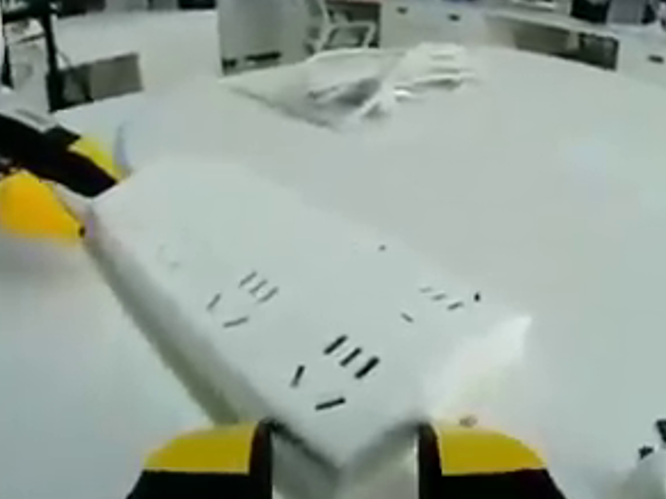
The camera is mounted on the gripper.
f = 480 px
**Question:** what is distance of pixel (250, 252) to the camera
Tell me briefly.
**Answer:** Maybe 19.5 cm.

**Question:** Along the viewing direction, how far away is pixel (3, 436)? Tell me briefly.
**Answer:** Roughly 13.5 cm from the viewpoint.

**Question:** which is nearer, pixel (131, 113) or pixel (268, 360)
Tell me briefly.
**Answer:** Should be pixel (268, 360).

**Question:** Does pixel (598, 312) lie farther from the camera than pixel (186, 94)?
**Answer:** No.

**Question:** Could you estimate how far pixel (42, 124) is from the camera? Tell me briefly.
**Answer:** It's 24.8 cm away.

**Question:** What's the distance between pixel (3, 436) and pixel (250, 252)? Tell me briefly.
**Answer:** The distance is about 12.3 cm.

